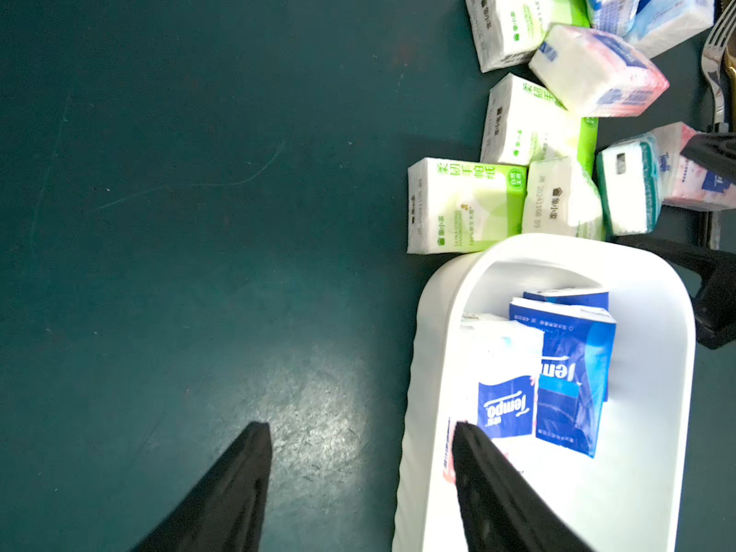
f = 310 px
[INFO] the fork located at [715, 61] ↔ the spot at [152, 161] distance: 44.4 centimeters
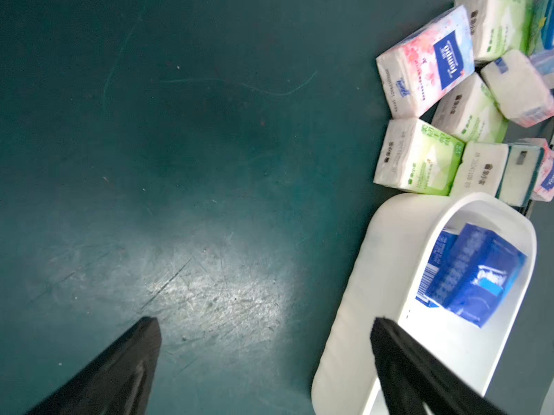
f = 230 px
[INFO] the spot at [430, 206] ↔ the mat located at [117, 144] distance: 20.4 centimeters
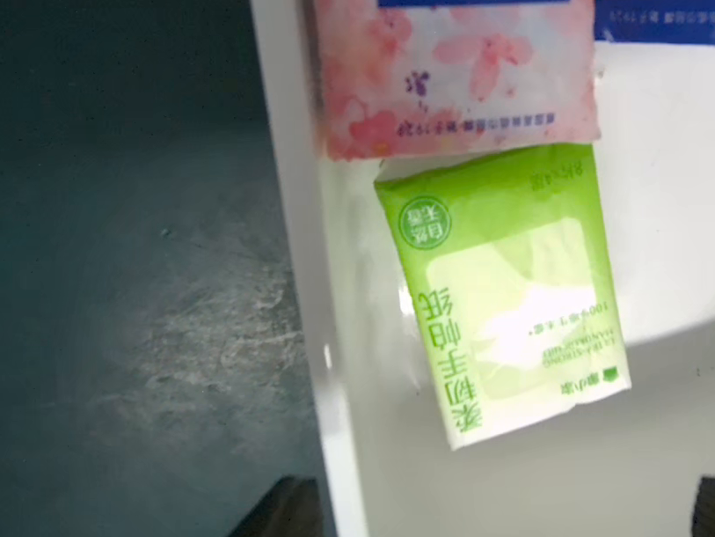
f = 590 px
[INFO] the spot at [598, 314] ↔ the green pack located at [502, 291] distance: 2.6 centimeters
